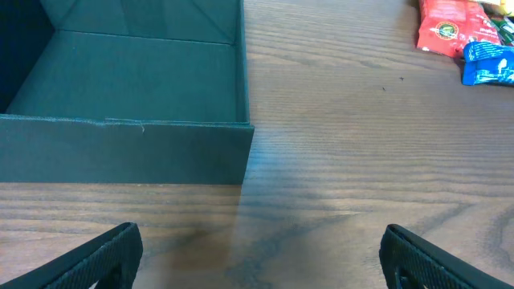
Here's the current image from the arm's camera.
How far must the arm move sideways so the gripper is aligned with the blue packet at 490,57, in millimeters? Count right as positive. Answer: +288
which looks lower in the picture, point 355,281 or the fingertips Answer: point 355,281
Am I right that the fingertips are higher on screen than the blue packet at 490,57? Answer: no
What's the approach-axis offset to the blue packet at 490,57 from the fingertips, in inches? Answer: 11
